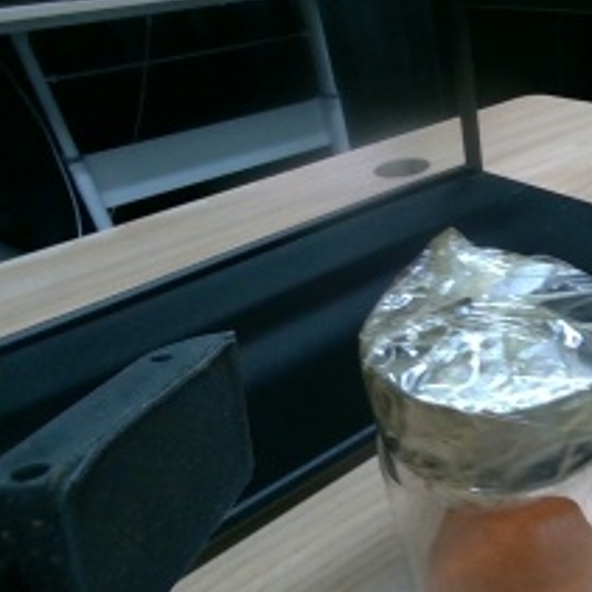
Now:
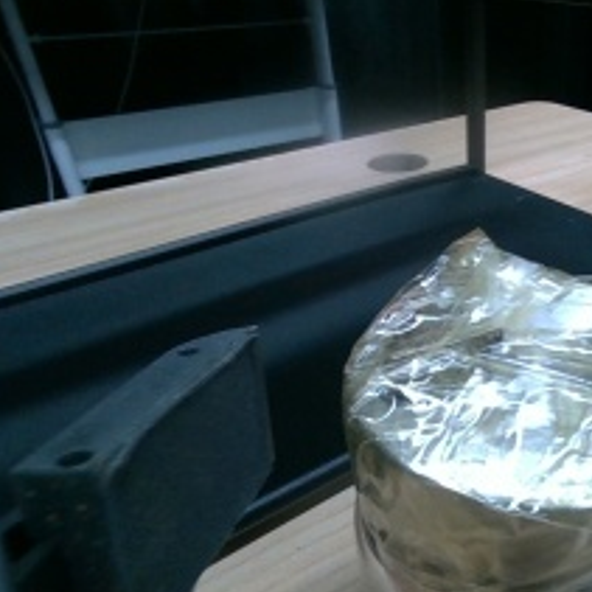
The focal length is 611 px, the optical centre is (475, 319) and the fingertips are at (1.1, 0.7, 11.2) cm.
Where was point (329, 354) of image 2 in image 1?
[351, 345]
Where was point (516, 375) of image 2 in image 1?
[478, 328]
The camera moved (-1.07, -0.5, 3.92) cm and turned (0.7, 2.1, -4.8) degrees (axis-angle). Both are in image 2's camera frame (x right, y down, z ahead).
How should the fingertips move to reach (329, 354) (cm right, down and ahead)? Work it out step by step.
Same point in image 1: (351, 345)
Lens distortion: small, but there's too little parallax to triangulate reliably
Depth: about 27.9 cm
Right of the camera = (x - centre x) * depth / focal length = (329 - 475) * 27.9 / 611 = -6.7 cm
Down from the camera = (y - centre y) * depth / focal length = (354 - 319) * 27.9 / 611 = 1.6 cm
From the fingertips = (right, down, depth) - fingertips = (-6.7, 1.6, 27.9) - (1.1, 0.7, 11.2) = (-7.8, 0.9, 16.7) cm
Is that point where the fingertips would close? no
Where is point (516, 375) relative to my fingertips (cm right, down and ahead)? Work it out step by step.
Same point in image 1: (478, 328)
Lens distortion: small
Corrected for the turn = (478, 328) rotated by (-0.7, -2.1, 4.8) degrees = (455, 335)
Parallax in x = 455 - 516 = -61 px
Pixels from centre = 455 - 475 = -20 px
Depth = (focal length * move right - pixels from centre * move ahead) / parallax = (611 * (-1.07) - (-20) * 3.92) / (-61) = (-653.77 - (-78.4)) / (-61) = -575.37 / (-61) = 9.4 cm
Right of the camera = (x - centre x) * depth / focal length = (516 - 475) * 9.4 / 611 = 0.6 cm
Down from the camera = (y - centre y) * depth / focal length = (375 - 319) * 9.4 / 611 = 0.9 cm
From the fingertips = (right, down, depth) - fingertips = (0.6, 0.9, 9.4) - (1.1, 0.7, 11.2) = (-0.5, 0.2, -1.8) cm
Is that point where the fingertips would close? yes
